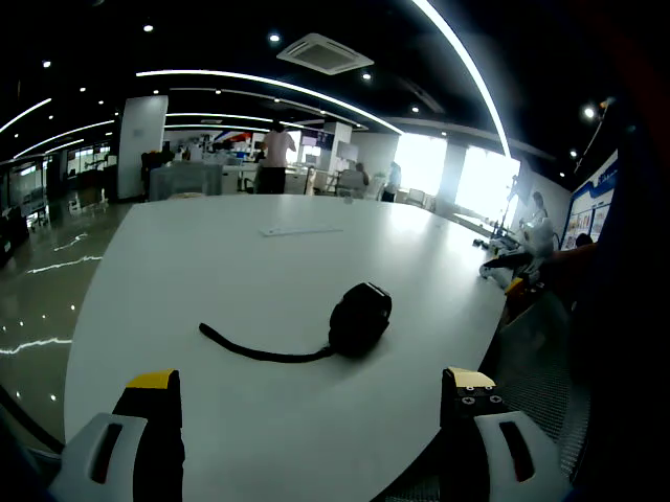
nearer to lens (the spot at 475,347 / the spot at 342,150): the spot at 475,347
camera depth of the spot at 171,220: 61cm
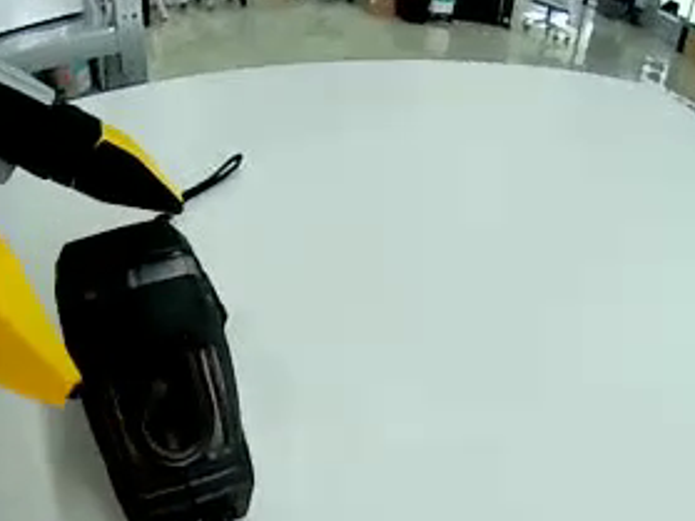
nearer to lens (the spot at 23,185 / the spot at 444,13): the spot at 23,185
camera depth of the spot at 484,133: 46cm
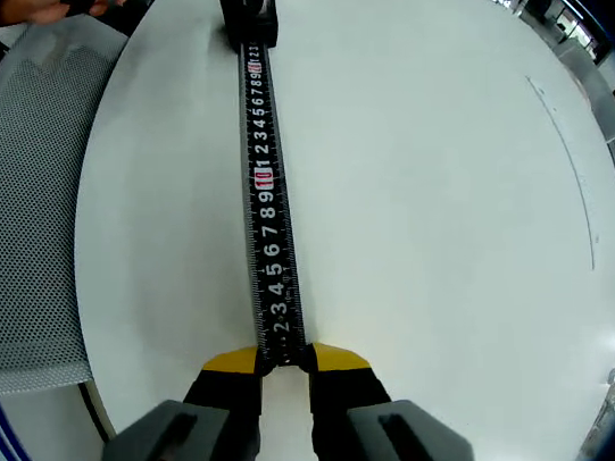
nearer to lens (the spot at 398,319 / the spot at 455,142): the spot at 398,319
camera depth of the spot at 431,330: 13cm
